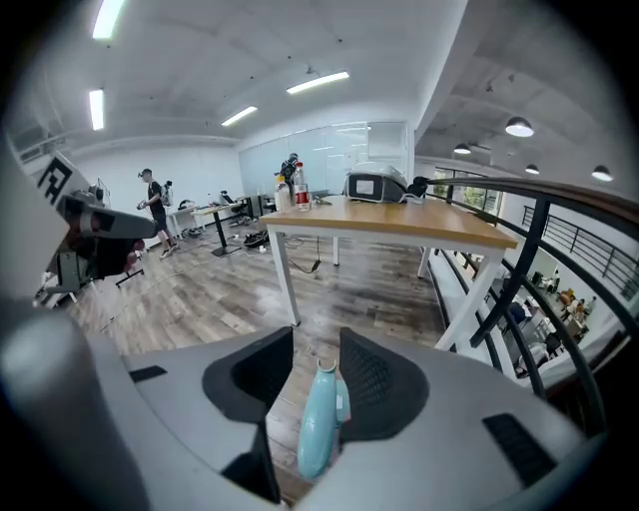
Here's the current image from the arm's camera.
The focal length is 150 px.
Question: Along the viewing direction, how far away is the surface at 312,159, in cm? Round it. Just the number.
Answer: 370

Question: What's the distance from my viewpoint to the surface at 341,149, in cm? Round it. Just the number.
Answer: 330

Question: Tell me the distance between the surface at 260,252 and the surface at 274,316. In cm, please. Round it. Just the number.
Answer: 137

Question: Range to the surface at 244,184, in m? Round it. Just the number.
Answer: 5.05

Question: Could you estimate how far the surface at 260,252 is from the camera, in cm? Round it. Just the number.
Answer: 223

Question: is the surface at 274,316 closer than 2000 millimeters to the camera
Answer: Yes

